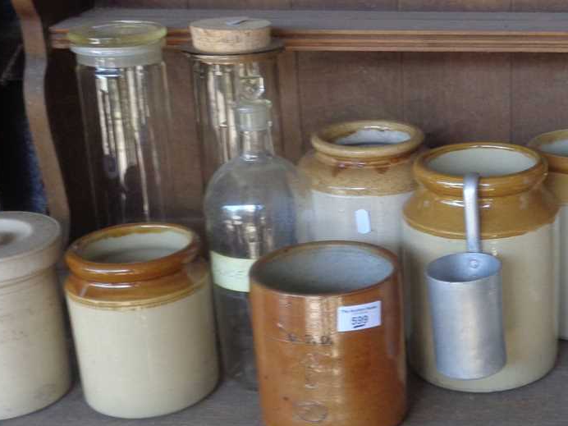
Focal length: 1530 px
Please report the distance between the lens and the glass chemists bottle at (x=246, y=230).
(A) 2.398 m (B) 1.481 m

(B)

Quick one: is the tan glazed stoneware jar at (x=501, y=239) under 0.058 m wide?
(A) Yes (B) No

(B)

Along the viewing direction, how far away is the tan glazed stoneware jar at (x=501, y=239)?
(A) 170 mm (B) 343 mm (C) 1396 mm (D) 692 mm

(C)

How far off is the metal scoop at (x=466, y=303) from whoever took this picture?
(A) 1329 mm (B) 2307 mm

(A)

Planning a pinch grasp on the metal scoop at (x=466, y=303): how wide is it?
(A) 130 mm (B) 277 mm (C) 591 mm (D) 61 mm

(D)

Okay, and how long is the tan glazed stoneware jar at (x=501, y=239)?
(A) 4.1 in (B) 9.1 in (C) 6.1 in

(B)

